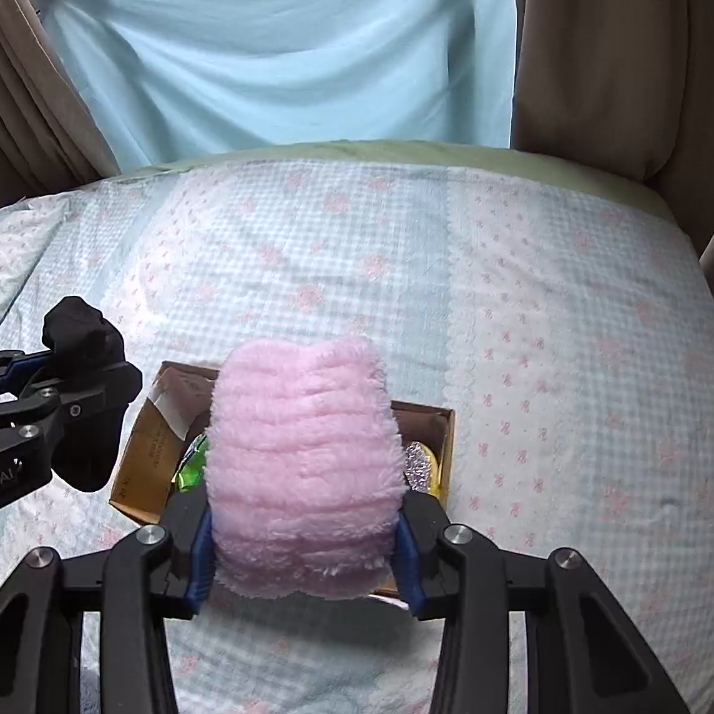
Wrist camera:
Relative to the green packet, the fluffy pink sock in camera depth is closer.
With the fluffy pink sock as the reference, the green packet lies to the left in the picture.
